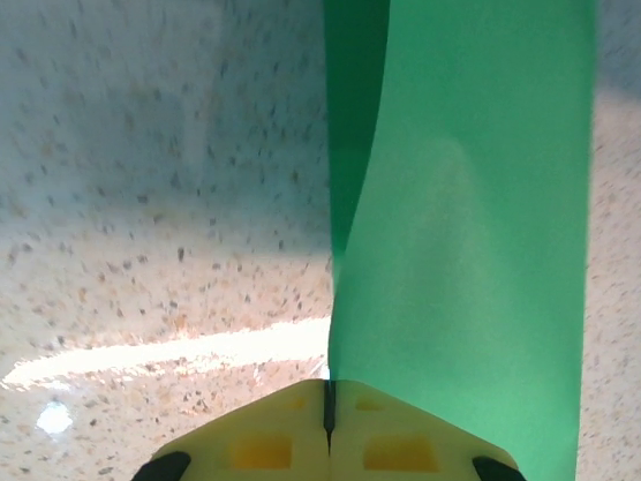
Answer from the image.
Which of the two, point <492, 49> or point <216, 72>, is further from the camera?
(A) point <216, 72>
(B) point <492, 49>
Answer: B
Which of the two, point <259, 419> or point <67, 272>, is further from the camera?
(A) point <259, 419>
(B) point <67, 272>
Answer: B
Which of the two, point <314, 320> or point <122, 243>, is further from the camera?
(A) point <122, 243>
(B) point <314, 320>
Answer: B
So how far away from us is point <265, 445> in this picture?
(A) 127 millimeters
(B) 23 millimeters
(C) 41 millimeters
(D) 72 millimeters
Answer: D
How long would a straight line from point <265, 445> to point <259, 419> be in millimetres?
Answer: 4 millimeters
